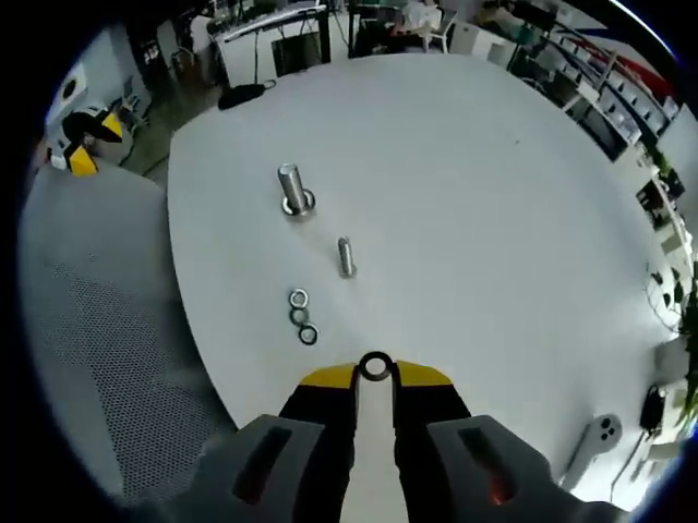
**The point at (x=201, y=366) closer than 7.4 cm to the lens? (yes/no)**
No.

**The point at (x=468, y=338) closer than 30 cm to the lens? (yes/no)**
Yes.

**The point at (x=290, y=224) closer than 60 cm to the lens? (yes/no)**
Yes.

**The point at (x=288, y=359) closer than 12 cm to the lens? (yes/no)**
No.

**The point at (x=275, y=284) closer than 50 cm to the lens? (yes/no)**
Yes.

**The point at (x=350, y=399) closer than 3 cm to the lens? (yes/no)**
No.

